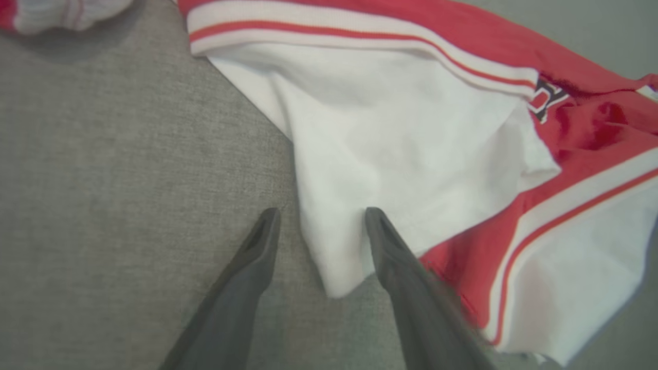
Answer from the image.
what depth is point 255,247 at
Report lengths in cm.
About 8.2 centimeters from the camera.
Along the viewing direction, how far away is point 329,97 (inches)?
Depth: 4.2 inches.
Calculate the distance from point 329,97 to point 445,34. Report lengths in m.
Straight line: 0.062 meters.
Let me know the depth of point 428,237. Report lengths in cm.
It's roughly 10.6 centimeters from the lens.
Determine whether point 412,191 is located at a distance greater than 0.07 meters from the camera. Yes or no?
Yes
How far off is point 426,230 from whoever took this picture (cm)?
Maybe 10.6 centimeters.
